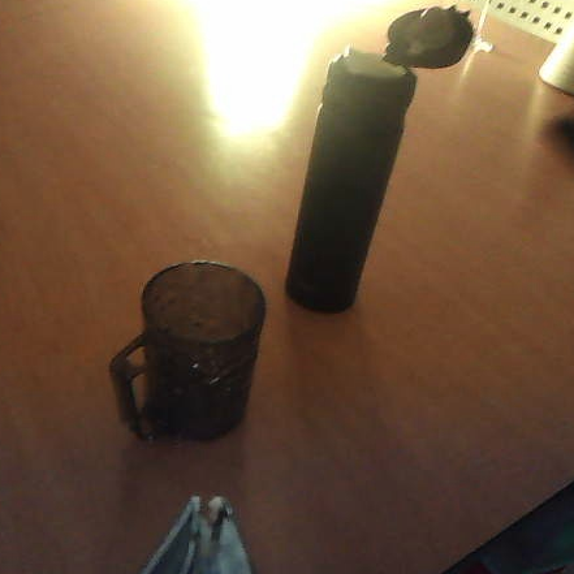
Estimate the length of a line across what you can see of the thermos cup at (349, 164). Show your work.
Physical size ≈ 24.8 cm
Opposite edges: (291, 294), (420, 9)
Size in pixels = √((420 − 291)² + (294 − 9)²) = 313 px
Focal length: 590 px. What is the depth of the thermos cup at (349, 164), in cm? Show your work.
Depth = focal length × physical size / size in pixels = 590 × 24.8 / 313 = 46.7 cm
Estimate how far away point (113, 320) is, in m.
0.49
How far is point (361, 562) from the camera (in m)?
0.35
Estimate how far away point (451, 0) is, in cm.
146.3
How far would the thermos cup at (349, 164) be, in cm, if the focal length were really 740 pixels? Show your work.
Depth = focal length × physical size / size in pixels = 740 × 24.8 / 313 = 58.6 cm
